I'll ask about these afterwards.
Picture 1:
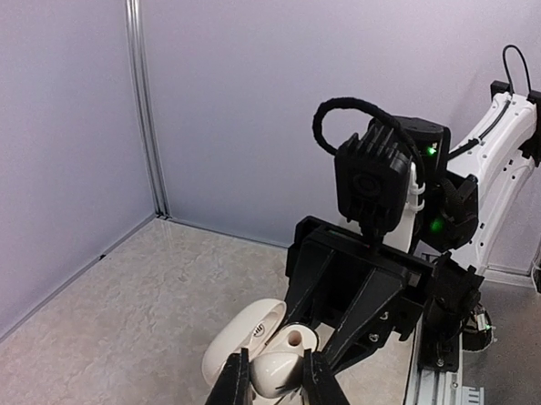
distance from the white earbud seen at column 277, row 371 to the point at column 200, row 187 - 80.2 cm.
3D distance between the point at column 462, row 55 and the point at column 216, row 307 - 65.3 cm.
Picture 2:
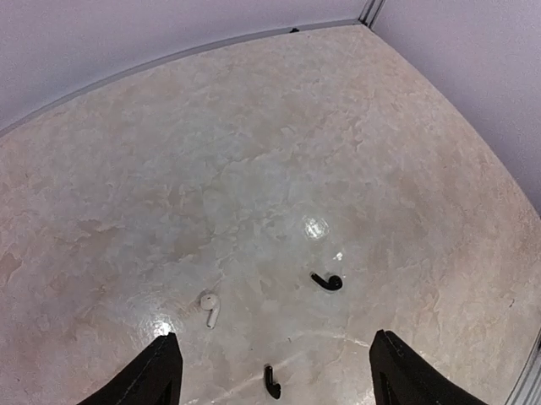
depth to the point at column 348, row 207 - 34.6 cm.
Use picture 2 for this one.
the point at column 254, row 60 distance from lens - 44.0 cm.
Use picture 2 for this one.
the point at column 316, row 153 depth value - 37.4 cm.
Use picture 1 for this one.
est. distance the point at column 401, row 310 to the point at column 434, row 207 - 12.1 cm.
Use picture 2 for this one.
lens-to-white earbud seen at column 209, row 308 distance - 26.3 cm.
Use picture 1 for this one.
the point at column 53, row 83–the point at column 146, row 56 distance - 27.2 cm.
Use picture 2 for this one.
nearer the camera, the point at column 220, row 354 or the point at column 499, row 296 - The point at column 220, row 354.
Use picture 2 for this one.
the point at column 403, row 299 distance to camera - 30.5 cm.
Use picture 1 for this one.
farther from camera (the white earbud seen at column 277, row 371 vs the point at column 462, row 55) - The point at column 462, row 55.
